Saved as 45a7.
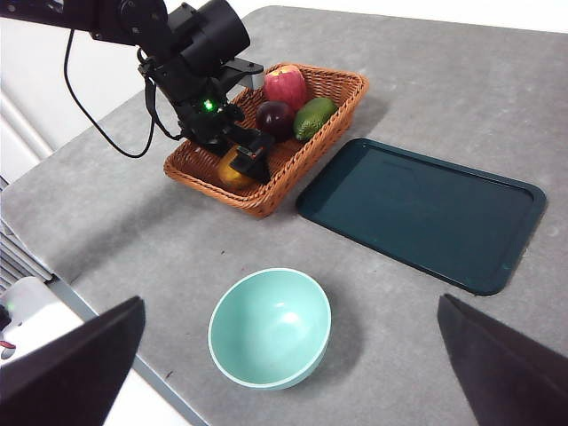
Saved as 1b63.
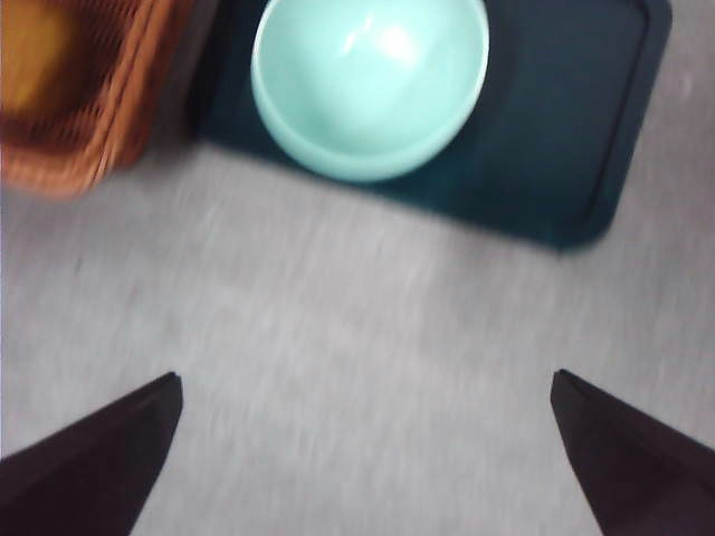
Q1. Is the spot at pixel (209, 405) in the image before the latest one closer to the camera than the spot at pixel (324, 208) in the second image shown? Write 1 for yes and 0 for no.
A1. 0

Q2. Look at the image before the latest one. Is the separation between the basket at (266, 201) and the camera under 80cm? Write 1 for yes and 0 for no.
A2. 1

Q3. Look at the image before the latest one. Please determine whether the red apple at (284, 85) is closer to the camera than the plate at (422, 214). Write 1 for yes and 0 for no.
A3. 0

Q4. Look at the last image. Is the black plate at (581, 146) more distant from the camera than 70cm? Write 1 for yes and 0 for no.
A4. 0

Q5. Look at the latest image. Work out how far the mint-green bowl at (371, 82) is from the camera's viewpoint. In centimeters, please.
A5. approximately 30.7cm

